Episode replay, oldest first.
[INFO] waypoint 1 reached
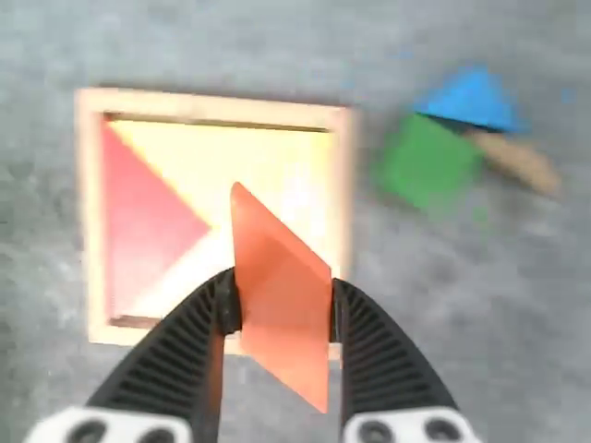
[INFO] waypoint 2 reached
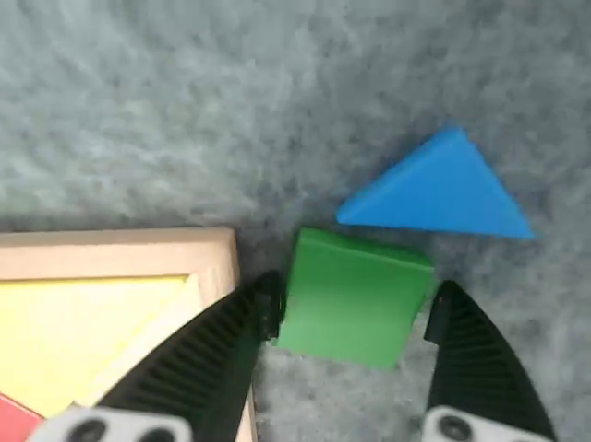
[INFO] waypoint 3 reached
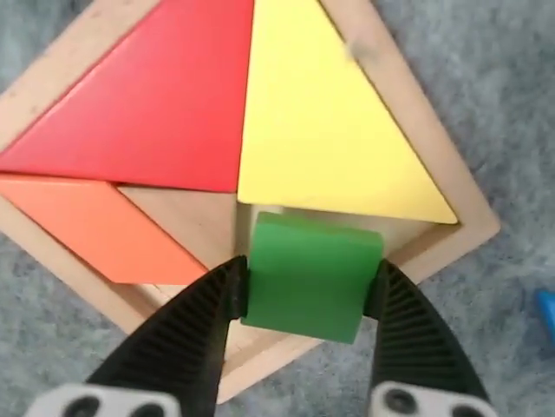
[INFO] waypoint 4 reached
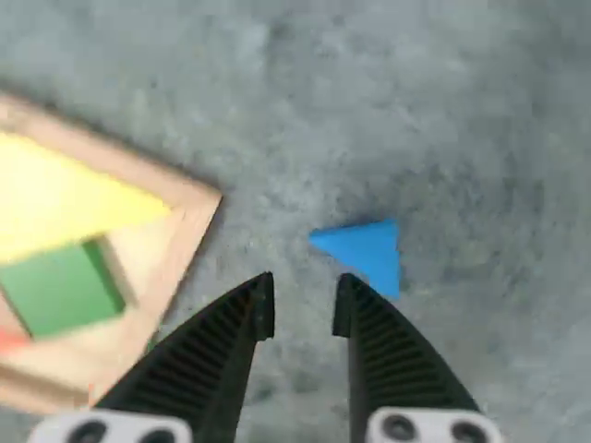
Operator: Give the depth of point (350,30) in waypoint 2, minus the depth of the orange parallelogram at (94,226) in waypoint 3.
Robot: -3.0 cm
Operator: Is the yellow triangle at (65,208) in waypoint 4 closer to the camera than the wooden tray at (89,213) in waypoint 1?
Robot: yes
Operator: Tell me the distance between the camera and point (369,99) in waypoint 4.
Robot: 16.1 cm
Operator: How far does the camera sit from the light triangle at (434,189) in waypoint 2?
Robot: 9.9 cm
